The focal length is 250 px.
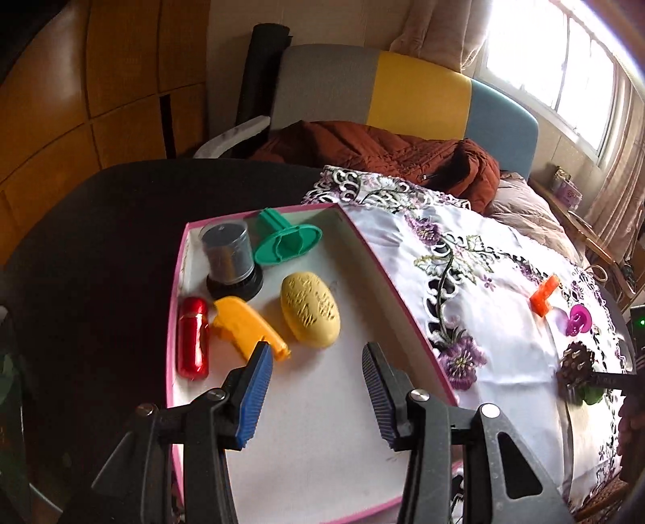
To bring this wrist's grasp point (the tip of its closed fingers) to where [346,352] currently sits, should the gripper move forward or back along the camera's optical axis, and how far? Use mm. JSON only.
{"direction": "forward", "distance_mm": 66}

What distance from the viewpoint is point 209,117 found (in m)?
1.081

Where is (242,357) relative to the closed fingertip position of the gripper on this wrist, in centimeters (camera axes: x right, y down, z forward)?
(-5.9, 2.6, 5.4)

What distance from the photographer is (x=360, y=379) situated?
181mm

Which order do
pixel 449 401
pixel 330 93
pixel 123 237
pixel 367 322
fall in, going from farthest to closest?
pixel 330 93 > pixel 123 237 > pixel 367 322 > pixel 449 401

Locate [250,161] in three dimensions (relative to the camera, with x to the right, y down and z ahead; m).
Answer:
(-0.134, -0.243, 0.448)

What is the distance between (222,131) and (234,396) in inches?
58.24

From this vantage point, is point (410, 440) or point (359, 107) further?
point (359, 107)

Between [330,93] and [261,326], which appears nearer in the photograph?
[261,326]

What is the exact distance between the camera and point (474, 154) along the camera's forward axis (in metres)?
0.568

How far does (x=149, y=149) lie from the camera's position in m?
0.771

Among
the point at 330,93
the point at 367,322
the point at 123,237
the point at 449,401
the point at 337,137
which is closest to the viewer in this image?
the point at 449,401

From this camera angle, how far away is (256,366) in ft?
0.296

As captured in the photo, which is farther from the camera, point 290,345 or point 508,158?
point 508,158

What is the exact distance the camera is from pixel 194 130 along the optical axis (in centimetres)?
99.7

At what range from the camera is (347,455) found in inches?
5.53

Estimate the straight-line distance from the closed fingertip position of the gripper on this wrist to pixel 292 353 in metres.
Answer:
0.068

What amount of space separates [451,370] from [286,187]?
346 millimetres

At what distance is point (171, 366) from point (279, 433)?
0.089 metres

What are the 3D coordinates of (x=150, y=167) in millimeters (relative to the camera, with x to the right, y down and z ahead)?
(-391, -267, 440)

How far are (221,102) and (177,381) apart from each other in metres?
1.434

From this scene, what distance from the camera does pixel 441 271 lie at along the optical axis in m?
0.283

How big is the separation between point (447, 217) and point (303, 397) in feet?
1.194

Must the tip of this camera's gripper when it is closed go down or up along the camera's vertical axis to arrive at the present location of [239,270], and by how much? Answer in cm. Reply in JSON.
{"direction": "up", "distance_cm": 4.5}

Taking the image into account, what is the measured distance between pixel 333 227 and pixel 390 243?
0.239 feet

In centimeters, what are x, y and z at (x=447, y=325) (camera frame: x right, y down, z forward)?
(13.6, 4.5, 23.0)

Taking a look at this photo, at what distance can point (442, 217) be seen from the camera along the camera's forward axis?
368 mm
